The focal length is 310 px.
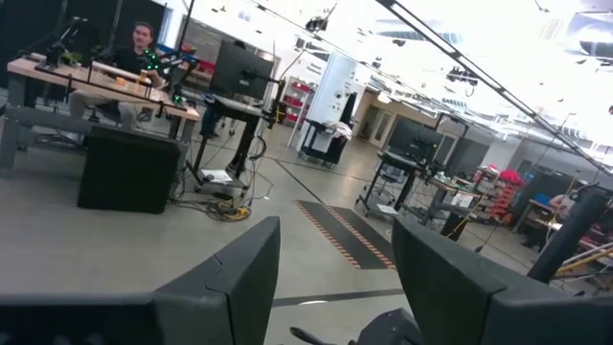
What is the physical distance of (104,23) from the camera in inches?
119.38

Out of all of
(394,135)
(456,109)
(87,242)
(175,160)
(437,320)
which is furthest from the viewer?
(456,109)

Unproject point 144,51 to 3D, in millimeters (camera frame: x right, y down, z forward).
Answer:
(-1615, -1213, 3007)

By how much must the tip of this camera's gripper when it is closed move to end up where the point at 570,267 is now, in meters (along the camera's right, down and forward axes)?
(0.764, 0.255, 0.800)

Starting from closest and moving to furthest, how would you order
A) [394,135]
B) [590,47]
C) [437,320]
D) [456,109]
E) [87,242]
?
[437,320] → [87,242] → [590,47] → [394,135] → [456,109]

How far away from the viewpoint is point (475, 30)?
3.527 m

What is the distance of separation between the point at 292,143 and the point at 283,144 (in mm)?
247

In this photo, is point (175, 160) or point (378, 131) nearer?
point (175, 160)

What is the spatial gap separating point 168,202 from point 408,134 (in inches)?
121.82

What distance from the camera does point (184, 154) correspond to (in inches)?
105.80

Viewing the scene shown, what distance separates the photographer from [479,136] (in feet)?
16.184

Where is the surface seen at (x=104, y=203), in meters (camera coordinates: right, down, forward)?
(-1.512, 0.209, 2.274)

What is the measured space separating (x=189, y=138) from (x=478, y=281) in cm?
290.3

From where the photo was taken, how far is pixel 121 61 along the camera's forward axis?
9.120 ft

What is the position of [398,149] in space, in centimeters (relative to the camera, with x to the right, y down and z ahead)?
(123.8, -35.1, 428.6)

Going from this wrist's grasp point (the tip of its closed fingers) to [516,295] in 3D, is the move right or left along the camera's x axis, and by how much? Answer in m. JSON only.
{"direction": "right", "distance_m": 0.028}

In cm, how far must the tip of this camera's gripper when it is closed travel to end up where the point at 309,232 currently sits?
317.8

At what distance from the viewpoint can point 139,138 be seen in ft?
7.708

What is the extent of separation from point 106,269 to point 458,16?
4.119 m

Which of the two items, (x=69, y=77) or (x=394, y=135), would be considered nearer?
(x=69, y=77)

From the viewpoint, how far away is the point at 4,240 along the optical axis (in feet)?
5.558

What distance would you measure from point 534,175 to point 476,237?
1.308 metres

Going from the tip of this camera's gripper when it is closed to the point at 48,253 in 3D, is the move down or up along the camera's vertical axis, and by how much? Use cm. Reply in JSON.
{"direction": "down", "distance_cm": 41.9}

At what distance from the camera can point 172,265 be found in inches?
79.42

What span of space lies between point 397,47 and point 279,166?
2.807 m

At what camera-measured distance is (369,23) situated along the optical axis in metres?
4.904

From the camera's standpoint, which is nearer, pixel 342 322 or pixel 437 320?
pixel 437 320
